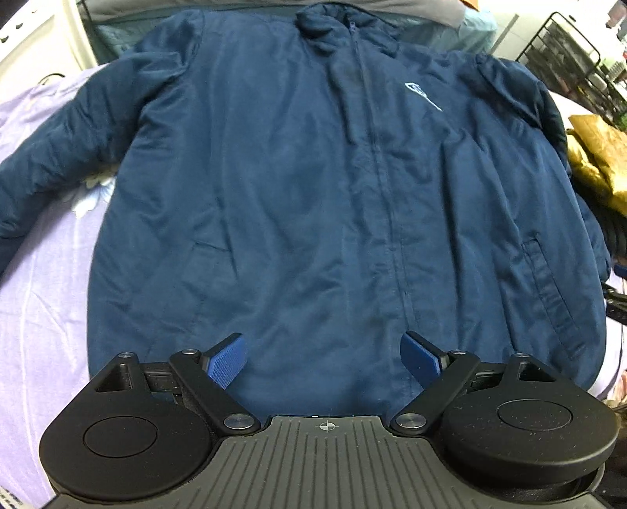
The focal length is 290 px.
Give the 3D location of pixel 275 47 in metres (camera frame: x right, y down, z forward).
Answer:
(-0.062, -0.286, 0.305)

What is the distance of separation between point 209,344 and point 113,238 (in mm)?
109

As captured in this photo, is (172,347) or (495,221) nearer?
(172,347)

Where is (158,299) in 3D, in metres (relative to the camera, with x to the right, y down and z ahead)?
(-0.117, 0.025, 0.184)

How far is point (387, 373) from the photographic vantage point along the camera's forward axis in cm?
20.8

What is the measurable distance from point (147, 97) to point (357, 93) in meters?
0.23

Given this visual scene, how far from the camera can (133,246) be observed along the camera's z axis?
0.18 meters

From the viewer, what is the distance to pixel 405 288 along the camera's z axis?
0.23 metres

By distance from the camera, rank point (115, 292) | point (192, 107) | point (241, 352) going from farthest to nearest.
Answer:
point (192, 107), point (115, 292), point (241, 352)

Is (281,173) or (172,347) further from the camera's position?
(281,173)

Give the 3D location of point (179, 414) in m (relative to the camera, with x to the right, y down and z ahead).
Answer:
(-0.035, 0.037, 0.058)

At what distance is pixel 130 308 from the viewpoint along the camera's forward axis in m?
0.17

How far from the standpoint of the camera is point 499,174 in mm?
268

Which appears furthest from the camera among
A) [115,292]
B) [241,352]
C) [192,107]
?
[192,107]

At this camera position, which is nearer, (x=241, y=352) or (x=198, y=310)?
(x=241, y=352)

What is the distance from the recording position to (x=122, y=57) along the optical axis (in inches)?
8.11

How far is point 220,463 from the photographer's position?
0.150 feet

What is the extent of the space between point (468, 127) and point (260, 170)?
10.14 inches

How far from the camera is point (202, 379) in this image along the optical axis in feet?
0.26

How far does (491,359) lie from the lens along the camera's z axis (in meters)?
0.23

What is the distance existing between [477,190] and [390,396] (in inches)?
8.35

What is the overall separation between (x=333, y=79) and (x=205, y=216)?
0.23 m

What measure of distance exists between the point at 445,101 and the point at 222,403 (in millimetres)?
399
